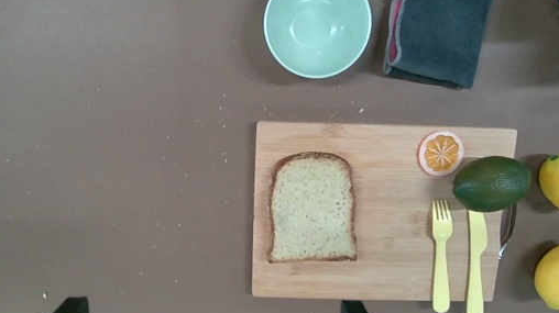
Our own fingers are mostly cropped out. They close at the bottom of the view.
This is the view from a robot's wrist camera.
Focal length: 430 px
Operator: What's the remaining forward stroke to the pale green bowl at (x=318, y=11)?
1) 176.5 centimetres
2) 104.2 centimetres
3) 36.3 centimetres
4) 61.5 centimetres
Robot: 3) 36.3 centimetres
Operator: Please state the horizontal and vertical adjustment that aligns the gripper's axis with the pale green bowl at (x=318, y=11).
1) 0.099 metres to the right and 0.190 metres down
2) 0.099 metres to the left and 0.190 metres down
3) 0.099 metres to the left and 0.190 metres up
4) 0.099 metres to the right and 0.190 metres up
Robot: 4) 0.099 metres to the right and 0.190 metres up
